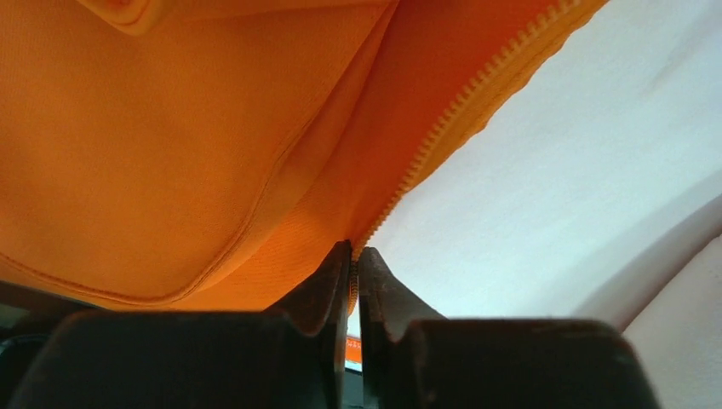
<question>I want to know how far the point at (558, 202) is from the point at (214, 196).
Options: 50.6 cm | 14.5 cm | 27.1 cm</question>
<answer>14.5 cm</answer>
<question>I'd like to know which is nearer the camera: the zipper teeth located at (443, 128) or the point at (124, 268).
Options: the zipper teeth located at (443, 128) | the point at (124, 268)</question>
<answer>the zipper teeth located at (443, 128)</answer>
<question>Which one is closer up, the point at (183, 54) or the point at (558, 202)?
Options: the point at (183, 54) | the point at (558, 202)</question>
<answer>the point at (183, 54)</answer>
<question>Do you think the point at (214, 196) or the point at (616, 246) is closer to the camera?
Options: the point at (616, 246) | the point at (214, 196)</question>
<answer>the point at (214, 196)</answer>
